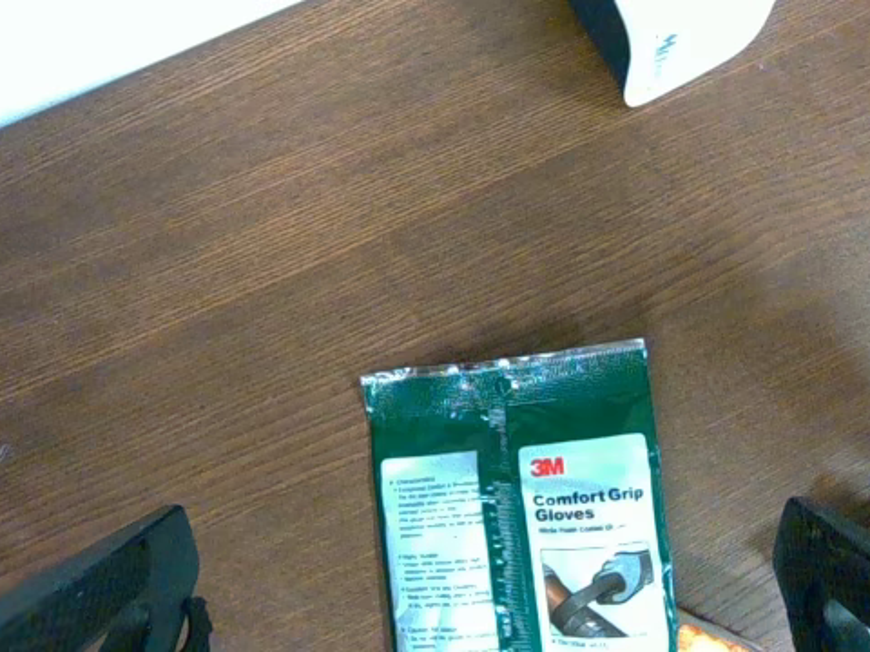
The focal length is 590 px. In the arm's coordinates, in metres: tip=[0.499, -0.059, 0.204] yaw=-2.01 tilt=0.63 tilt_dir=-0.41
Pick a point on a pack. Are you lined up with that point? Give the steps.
Pack: at (517, 453)
Where the gripper would land if lowered vertically: (493, 466)
Offset right in the picture ~ 0.010 m
Offset up in the picture ~ 0.006 m
Picture right, in the arm's axes = (cos(yaw), sin(yaw)) = (cos(-2.01), sin(-2.01)) = (-0.425, -0.905)
Picture up, in the arm's axes = (-sin(yaw), cos(yaw)) = (0.905, -0.425)
Move = offset right * picture right + offset up * picture up = 0.010 * (-0.425, -0.905) + 0.006 * (0.905, -0.425) = (0.001, -0.012) m
Goal = tip + move = (0.499, -0.059) + (0.001, -0.012) = (0.500, -0.071) m
Length of the move = sqrt(0.001**2 + (-0.012)**2) = 0.012 m
Lined up (within 0.02 m)? 0.012 < 0.02, so yes
